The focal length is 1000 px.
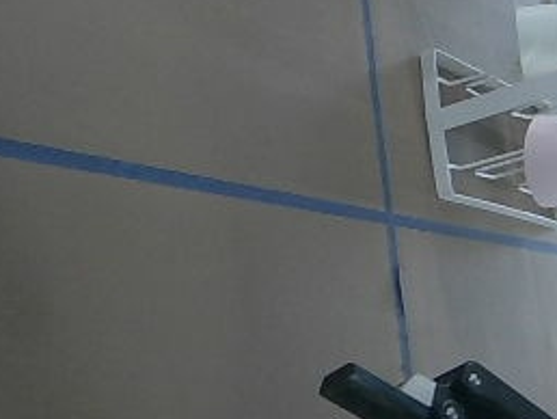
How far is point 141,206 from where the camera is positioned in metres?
0.576

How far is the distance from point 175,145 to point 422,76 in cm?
32.8

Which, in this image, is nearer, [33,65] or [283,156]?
[33,65]

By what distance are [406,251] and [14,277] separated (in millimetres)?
370

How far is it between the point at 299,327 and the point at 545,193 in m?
0.259

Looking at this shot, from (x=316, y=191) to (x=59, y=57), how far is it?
0.229 m

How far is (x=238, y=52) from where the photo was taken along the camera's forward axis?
0.674 metres

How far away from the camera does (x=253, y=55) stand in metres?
0.687

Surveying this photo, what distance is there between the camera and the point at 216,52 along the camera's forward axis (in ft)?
2.152

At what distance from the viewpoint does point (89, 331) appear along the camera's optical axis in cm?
52.9

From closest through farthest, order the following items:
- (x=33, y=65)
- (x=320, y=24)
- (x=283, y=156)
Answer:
(x=33, y=65), (x=283, y=156), (x=320, y=24)

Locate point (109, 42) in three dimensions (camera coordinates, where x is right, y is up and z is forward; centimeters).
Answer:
(-9.9, 9.8, 58.2)

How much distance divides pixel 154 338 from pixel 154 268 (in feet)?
0.128

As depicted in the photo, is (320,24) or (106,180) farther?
(320,24)

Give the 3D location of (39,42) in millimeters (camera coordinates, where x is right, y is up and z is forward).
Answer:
(-130, 91, 541)

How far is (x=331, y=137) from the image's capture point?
0.738 meters

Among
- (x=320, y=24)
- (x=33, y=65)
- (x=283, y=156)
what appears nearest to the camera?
(x=33, y=65)

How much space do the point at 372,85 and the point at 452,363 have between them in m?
0.228

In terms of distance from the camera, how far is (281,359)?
0.643m

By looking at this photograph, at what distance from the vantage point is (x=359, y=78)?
31.01 inches

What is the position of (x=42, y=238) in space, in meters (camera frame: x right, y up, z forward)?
(-0.121, -0.015, 0.517)

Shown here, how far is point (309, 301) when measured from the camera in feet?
2.230

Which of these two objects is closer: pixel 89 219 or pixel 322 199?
pixel 89 219
